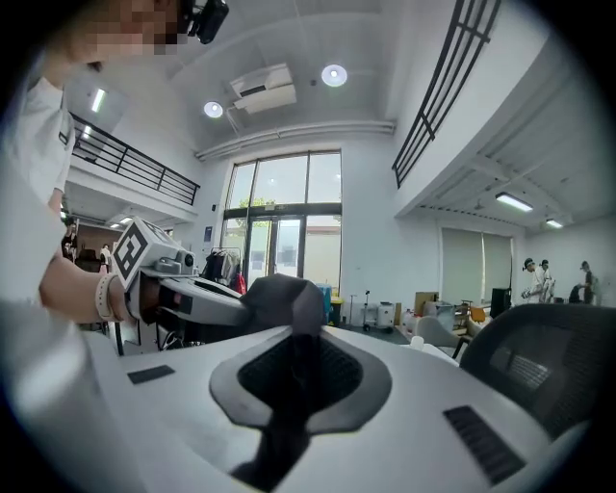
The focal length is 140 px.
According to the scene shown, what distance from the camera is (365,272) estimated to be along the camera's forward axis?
286.4cm

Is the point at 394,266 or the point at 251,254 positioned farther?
the point at 251,254

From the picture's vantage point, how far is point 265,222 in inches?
141.55

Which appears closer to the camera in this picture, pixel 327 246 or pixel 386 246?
pixel 386 246

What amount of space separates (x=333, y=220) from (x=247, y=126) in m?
4.050

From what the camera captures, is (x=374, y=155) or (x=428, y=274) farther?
(x=374, y=155)

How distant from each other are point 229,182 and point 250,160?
947mm

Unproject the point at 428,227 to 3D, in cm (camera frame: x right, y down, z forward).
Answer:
(262.3, -54.6, 261.2)

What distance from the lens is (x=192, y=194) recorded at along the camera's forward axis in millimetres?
3686

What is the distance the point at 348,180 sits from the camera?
3114 mm

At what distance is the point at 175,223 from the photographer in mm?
3947

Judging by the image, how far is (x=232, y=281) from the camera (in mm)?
3267

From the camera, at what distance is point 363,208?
2.981 metres

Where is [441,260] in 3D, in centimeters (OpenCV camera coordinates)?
(285.9, 16.5, 248.0)

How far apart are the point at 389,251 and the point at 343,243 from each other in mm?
987

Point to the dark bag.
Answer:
(284, 298)

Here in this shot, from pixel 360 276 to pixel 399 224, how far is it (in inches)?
55.16

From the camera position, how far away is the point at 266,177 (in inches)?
147.96
